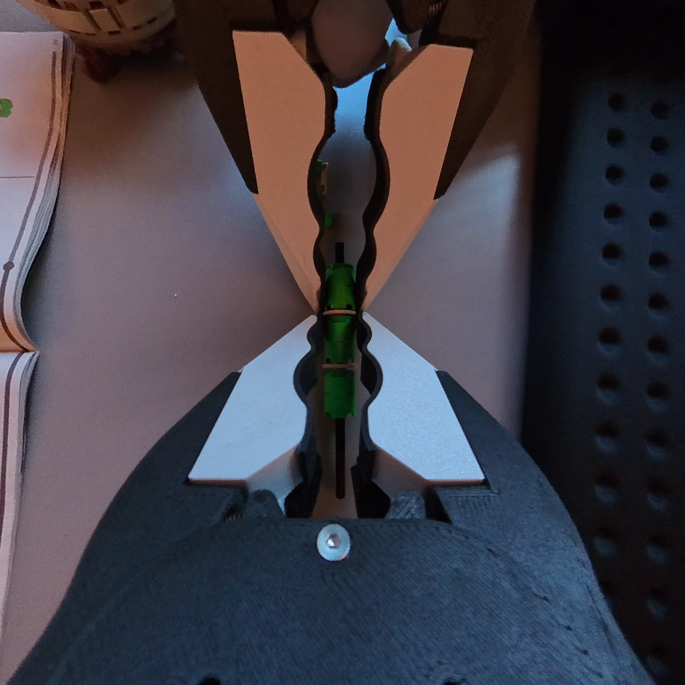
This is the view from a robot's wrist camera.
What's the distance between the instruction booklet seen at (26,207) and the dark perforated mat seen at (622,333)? Approximately 31.0 cm.
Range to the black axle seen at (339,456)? Approximately 14.1 cm.
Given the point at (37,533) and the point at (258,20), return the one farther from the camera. The point at (37,533).
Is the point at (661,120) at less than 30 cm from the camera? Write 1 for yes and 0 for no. 1
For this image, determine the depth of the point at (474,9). Approximately 7.7 cm.
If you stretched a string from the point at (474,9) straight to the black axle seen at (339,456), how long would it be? Approximately 16.2 cm.
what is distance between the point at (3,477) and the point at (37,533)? Approximately 3.1 cm.
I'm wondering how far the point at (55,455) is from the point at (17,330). Approximately 6.4 cm.
